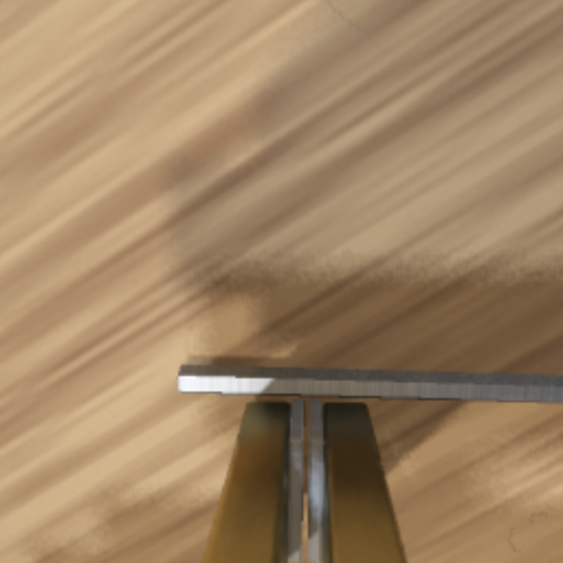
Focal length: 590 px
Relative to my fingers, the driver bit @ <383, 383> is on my right.
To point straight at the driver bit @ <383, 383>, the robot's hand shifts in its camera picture up.
